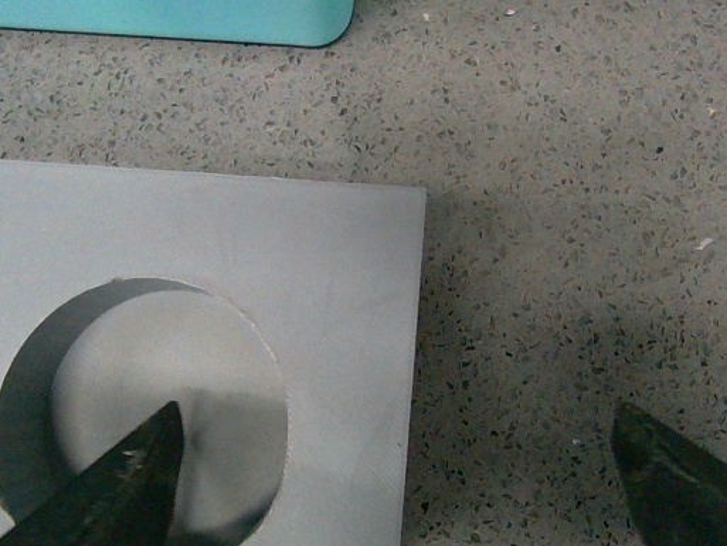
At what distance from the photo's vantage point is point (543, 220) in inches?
6.95

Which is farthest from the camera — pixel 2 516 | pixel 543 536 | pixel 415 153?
pixel 415 153

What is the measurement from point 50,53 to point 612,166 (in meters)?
0.191

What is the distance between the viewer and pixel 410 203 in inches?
3.85

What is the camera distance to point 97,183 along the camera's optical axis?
3.95 inches

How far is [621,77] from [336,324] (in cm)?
14.5

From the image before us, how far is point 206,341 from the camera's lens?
102 millimetres

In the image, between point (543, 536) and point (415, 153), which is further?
point (415, 153)

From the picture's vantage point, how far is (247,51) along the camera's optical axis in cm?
18.9

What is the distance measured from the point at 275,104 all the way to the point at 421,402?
0.106 metres

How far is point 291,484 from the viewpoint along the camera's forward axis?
0.291 ft

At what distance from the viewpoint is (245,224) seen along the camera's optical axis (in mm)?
98

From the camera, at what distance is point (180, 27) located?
17.9 centimetres

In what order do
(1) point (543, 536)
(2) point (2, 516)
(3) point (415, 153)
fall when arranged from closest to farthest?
(2) point (2, 516), (1) point (543, 536), (3) point (415, 153)

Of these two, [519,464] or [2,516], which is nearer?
[2,516]

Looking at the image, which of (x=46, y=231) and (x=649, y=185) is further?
(x=649, y=185)

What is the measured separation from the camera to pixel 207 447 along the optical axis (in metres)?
0.099

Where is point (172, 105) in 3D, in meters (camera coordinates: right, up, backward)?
(-0.064, 0.056, -0.186)

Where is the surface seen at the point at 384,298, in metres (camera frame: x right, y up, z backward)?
(0.003, -0.004, -0.094)

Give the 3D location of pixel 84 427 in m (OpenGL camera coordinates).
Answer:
(-0.052, -0.029, -0.102)

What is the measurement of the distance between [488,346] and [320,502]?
9.4 cm

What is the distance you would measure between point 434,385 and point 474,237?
47 millimetres

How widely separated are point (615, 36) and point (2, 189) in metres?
0.183
